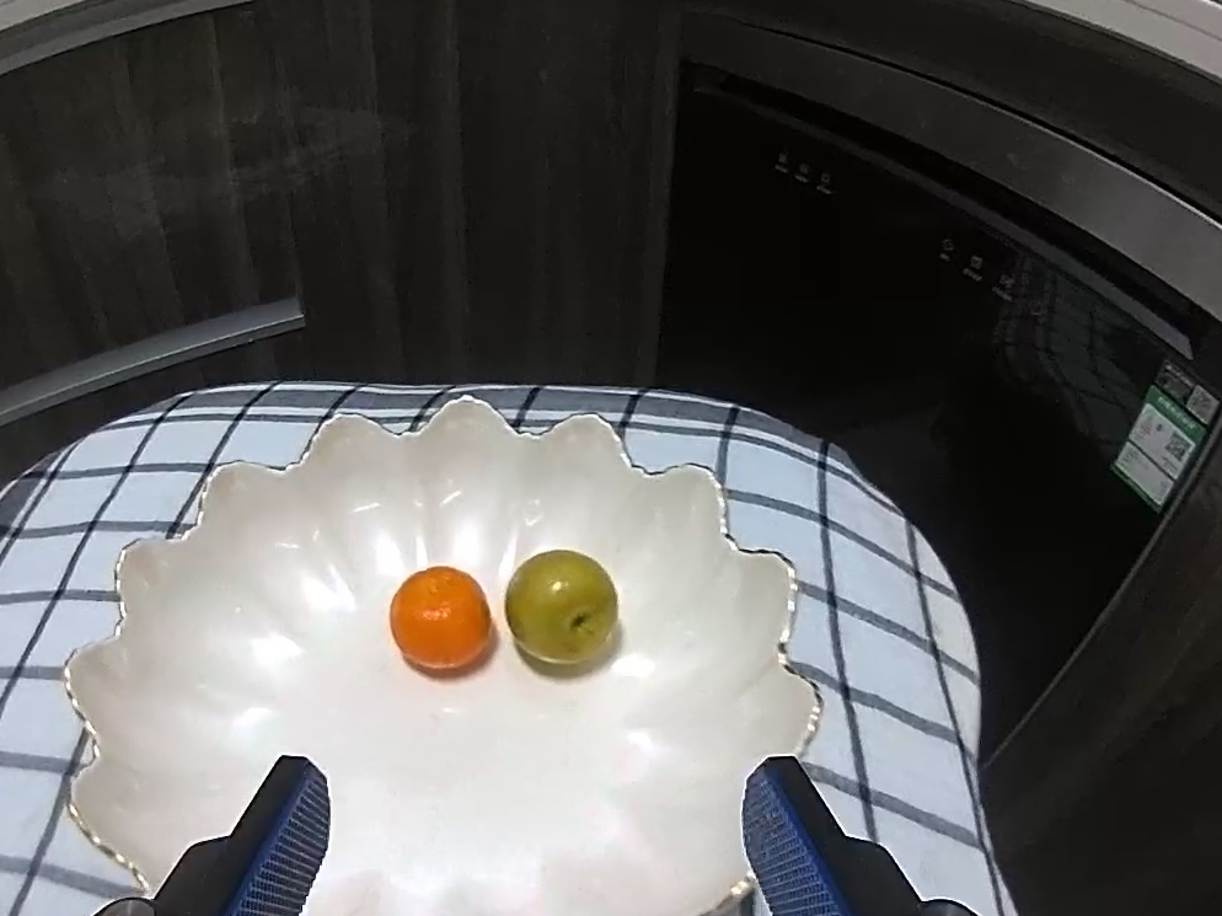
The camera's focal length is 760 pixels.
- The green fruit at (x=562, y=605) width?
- 1.8 in
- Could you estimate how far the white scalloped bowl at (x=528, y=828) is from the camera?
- 10.9 in
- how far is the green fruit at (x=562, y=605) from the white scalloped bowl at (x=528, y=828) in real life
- 3.5 in
